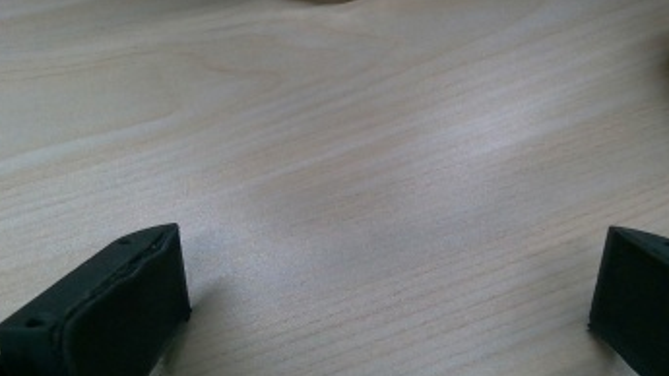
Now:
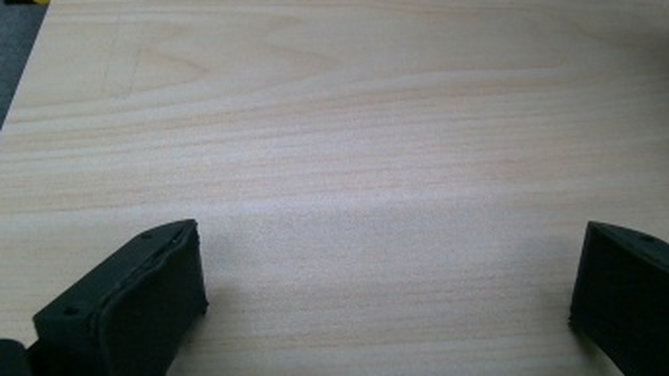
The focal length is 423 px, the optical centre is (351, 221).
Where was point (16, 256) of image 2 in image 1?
out of view
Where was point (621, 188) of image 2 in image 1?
[224, 247]
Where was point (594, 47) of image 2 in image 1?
[222, 81]
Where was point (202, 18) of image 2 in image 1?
out of view
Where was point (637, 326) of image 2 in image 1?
on the gripper
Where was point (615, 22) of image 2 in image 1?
[251, 47]
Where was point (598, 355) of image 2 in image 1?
on the gripper
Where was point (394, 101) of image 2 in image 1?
out of view
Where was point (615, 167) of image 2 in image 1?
[222, 223]
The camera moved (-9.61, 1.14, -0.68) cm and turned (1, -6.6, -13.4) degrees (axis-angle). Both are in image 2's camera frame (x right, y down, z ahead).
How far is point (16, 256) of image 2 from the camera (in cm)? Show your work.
Same point in image 1: out of view, so can't triangulate
Depth ≈ 10.9 cm
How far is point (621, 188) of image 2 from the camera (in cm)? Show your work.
Same point in image 1: (224, 247)
Lens distortion: small
With the camera's turn undone = (224, 247) rotated by (-1, 6.6, 13.4) degrees = (272, 230)
Parallax in x = 272 − 621 = -349 px
Pixels from centre = 272 − 351 = -79 px
Depth = (focal length × move right − pixels from centre × move ahead) ÷ parallax = (423 × (-9.61) − (-79) × (-0.68)) ÷ (-349) = (-4065.03 − 53.72) ÷ (-349) = -4118.75 ÷ (-349) = 11.8 cm
